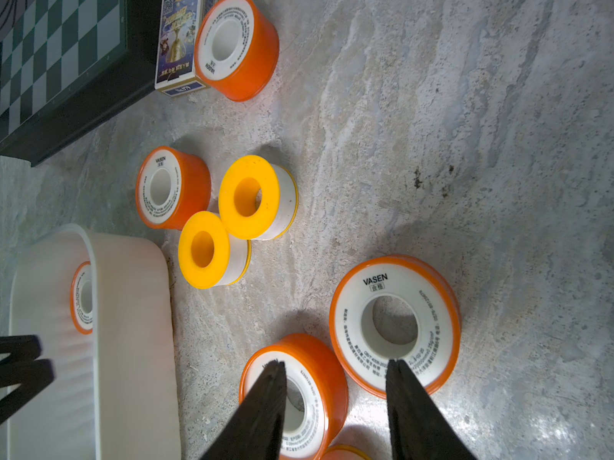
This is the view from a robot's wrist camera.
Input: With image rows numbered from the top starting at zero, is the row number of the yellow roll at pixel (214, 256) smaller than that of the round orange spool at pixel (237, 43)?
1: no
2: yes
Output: 1
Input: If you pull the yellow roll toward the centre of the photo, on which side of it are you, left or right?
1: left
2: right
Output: 2
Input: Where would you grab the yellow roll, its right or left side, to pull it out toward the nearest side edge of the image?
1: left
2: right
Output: 1
